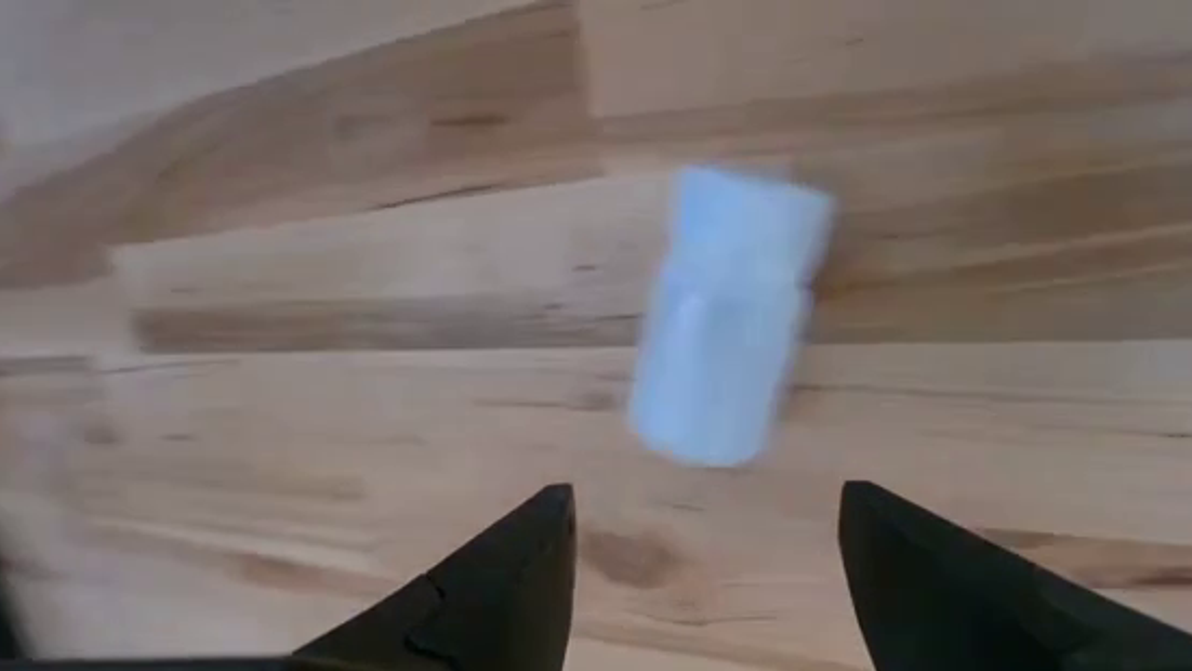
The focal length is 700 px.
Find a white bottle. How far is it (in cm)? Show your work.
Location: (751, 224)
Endpoints: (694, 464), (760, 178)
Apparent size = √((760 − 694)² + (464 − 178)²) = 294 px
Actual size ≈ 6.3 cm
Distance = focal length × actual size / apparent size = 700 × 6.3 / 294 = 15.0 cm
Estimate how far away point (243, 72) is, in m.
0.22
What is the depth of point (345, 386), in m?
0.24
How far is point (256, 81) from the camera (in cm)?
22.0
